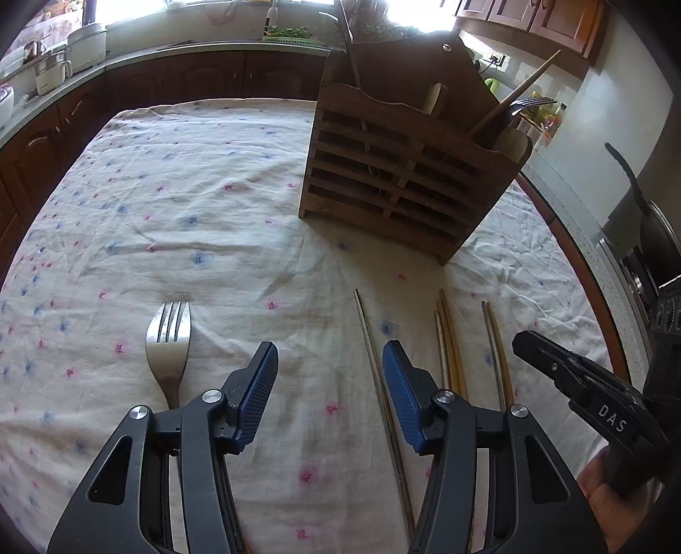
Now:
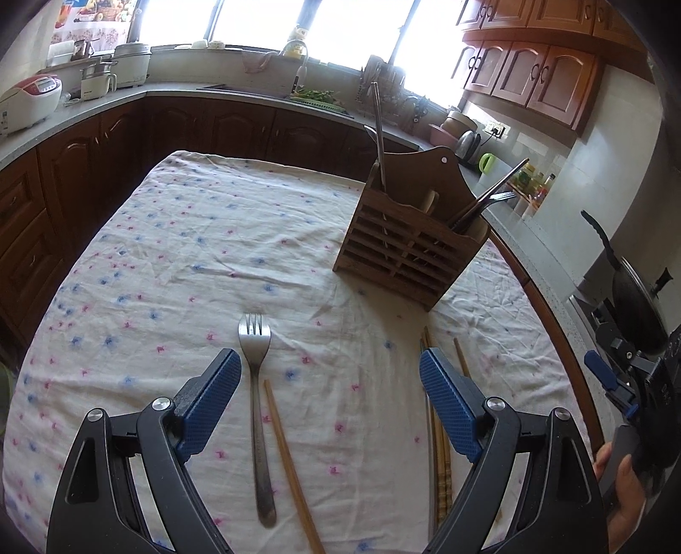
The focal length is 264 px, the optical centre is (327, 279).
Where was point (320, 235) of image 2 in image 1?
[282, 170]
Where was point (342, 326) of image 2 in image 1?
[311, 304]
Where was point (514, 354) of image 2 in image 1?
[553, 317]
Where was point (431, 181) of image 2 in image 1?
[430, 78]
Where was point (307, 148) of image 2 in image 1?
[286, 87]
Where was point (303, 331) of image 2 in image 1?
[247, 322]
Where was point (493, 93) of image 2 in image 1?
[489, 18]
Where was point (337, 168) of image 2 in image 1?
hidden
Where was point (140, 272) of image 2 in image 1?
[55, 270]
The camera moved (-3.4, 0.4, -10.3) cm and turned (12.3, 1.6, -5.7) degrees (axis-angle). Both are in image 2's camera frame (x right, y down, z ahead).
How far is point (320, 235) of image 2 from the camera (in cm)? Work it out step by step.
In image 1: (282, 170)
Lens distortion: too large to triangulate
Depth by eye ≈ 37.0 cm
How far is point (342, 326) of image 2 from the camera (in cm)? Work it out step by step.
In image 1: (311, 304)
Lens distortion: small
Corrected for the turn = (311, 304) rotated by (-12.3, -1.6, 5.7) degrees = (297, 361)
Parallax in x = 297 − 342 = -45 px
Pixels from centre = 297 − 327 = -30 px
Depth = (focal length × move right − pixels from centre × move ahead) / parallax = (264 × (-3.4) − (-30) × (-10.3)) / (-45) = (-897.6 − 309) / (-45) = -1206.6 / (-45) = 26.8 cm
